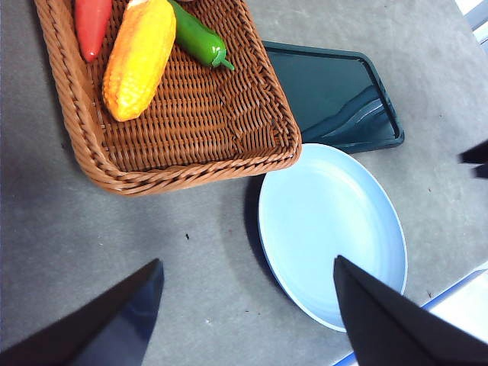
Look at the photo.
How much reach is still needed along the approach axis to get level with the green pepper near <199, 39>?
27.2 cm.

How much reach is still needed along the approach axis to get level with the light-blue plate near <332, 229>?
24.9 cm.

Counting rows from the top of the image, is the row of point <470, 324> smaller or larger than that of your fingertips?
Larger.

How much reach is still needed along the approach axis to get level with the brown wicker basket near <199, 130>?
23.7 cm.

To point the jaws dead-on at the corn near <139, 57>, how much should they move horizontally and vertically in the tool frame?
9.1 cm to the left, 6.8 cm up.

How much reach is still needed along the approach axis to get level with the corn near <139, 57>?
19.6 cm.

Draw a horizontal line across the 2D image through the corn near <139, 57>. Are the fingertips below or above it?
Below.

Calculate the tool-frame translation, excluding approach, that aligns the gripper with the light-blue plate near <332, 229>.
9.3 cm to the right, 11.8 cm down.

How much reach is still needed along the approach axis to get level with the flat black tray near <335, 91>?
40.9 cm.

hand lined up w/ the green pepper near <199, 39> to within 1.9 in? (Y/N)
N.

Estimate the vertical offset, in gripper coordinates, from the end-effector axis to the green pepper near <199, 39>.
8.5 cm up.

